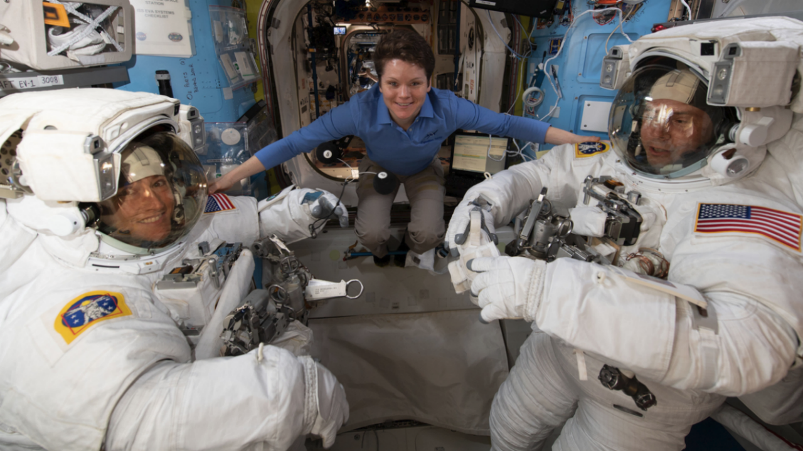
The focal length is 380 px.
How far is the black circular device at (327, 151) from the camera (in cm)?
212.7
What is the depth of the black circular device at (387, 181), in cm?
240.4
